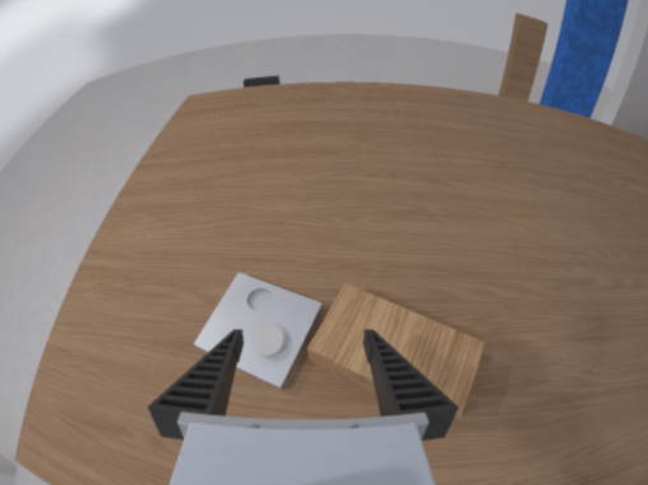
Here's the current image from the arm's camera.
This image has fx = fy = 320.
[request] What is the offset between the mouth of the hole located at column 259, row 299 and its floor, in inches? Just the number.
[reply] 0.3
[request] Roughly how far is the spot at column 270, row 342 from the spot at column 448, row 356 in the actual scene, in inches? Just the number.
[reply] 8.1
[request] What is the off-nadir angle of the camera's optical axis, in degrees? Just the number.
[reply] 38
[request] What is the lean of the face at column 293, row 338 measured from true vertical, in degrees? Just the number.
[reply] 90
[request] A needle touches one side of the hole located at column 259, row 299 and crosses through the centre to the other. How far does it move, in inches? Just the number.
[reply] 1.3
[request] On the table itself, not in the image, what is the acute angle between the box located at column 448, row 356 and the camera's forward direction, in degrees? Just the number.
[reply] 59
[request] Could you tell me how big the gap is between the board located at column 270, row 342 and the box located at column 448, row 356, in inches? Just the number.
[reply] 0.5
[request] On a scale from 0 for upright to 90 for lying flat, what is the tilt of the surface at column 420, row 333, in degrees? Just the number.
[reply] 90
